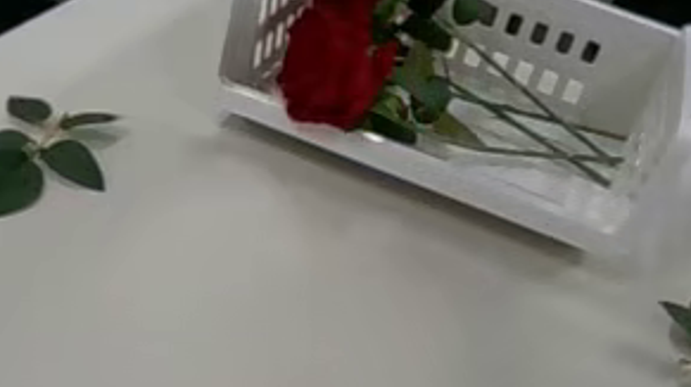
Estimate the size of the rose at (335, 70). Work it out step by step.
Real span: about 9.0 cm
Edges: (323, 122), (350, 13)
Span in the image = sqrt((350 - 323)^2 + (122 - 13)^2) = 112 px
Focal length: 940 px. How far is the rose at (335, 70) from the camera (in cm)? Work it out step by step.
Depth = focal length * real span / span in the image = 940 * 9.0 / 112 = 75.5 cm
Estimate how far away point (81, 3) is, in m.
0.882
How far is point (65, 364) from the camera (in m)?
0.519
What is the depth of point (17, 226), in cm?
60.4
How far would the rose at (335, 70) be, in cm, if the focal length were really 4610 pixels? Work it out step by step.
Depth = focal length * real span / span in the image = 4610 * 9.0 / 112 = 370.4 cm
